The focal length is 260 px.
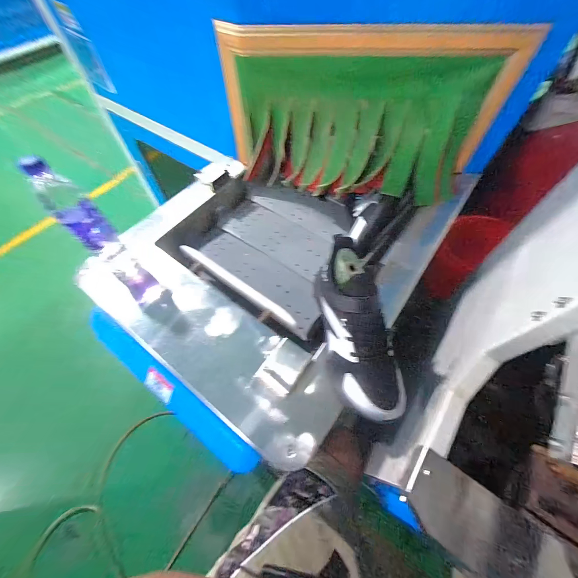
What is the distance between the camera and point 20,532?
0.988 meters

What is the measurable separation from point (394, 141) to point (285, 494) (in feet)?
2.485

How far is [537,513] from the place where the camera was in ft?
1.162

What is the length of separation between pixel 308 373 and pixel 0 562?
1438 mm

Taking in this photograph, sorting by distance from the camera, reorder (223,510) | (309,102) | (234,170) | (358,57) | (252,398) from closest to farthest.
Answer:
1. (252,398)
2. (358,57)
3. (309,102)
4. (234,170)
5. (223,510)

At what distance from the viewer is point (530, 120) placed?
0.946 m

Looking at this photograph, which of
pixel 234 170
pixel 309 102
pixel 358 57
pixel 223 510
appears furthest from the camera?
pixel 223 510

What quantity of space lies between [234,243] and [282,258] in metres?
0.128

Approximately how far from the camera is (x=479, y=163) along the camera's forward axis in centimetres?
65.9

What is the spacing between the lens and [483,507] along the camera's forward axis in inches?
16.59

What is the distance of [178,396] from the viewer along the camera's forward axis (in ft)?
1.677

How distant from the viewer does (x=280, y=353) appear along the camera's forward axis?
1.514 ft

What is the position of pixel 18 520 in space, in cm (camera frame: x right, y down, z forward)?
(-102.4, 87.7, 100.2)

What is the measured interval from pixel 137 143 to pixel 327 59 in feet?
3.007

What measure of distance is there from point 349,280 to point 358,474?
0.394 meters

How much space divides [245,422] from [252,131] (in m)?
0.643

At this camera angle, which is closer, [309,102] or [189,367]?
[189,367]

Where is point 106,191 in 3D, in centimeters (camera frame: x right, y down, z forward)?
(-100.7, -53.9, 145.9)

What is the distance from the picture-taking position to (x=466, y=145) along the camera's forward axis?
0.611 m

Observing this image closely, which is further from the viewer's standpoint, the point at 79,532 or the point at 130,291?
the point at 79,532

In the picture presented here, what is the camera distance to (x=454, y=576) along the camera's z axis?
41.3 cm

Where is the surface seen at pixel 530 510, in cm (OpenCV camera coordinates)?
(32.9, 30.1, 36.0)
